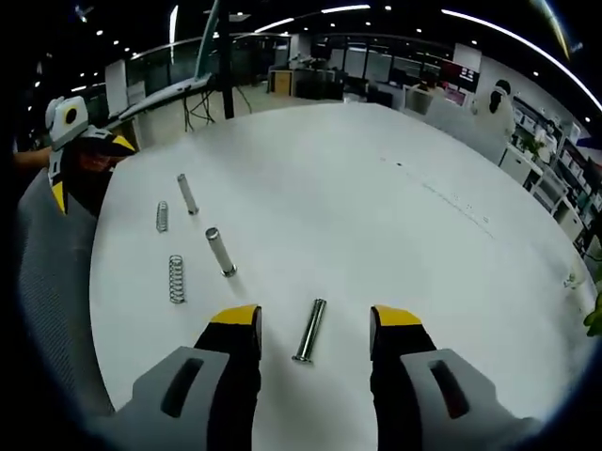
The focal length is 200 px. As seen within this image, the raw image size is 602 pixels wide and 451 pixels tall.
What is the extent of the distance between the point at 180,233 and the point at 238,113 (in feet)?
10.665

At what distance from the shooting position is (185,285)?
0.168 metres

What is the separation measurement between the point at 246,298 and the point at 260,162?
25.6 centimetres

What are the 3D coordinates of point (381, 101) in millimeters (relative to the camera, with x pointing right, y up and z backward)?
(1543, 2570, -3468)

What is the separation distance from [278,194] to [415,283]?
0.209 metres

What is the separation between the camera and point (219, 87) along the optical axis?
1.625 feet

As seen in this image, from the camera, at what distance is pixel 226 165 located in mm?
334

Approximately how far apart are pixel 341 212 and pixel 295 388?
0.209m

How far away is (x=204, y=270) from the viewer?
0.603 ft

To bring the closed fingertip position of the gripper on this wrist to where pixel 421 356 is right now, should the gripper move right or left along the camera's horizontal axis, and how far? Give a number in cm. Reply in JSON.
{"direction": "right", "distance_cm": 3.9}

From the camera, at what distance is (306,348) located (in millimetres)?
133

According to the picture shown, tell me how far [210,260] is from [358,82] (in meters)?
5.010

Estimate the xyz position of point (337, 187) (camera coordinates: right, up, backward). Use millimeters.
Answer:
(44, 54, -299)

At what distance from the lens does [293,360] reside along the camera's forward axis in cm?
13.1

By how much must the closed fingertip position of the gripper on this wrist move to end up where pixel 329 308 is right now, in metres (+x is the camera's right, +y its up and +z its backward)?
(0.015, -0.014, -0.040)

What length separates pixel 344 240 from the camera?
22.5cm

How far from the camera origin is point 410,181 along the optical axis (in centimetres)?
33.5

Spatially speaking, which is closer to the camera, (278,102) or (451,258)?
(451,258)

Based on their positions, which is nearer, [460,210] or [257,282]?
[257,282]

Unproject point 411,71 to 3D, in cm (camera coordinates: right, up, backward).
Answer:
(216.0, 317.8, -286.3)

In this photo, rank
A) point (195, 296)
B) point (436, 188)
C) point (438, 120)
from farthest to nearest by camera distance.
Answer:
point (438, 120)
point (436, 188)
point (195, 296)

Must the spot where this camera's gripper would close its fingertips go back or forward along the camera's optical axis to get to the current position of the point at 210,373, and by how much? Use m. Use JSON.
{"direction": "back", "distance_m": 0.078}

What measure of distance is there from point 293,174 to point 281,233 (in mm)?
131

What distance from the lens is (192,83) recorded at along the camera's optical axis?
342 mm

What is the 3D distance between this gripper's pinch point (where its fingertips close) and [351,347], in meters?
0.054

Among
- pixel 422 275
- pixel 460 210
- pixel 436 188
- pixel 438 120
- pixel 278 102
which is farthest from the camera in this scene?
pixel 278 102

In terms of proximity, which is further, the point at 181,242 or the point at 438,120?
the point at 438,120
